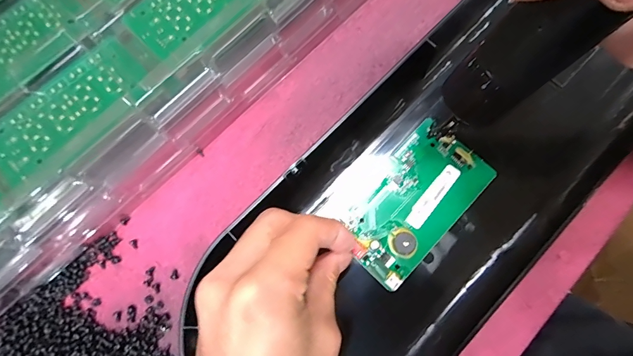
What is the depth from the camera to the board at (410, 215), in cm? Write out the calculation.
Opposite edges: (464, 145), (360, 263)
Real span across the view ≈ 10.5 cm
Apparent span = √((464 - 360)² + (263 - 145)²) = 157 px
Focal length ≈ 370 px
Depth = focal length × real span / apparent span = 370 × 10.5 / 157 = 24.7 cm
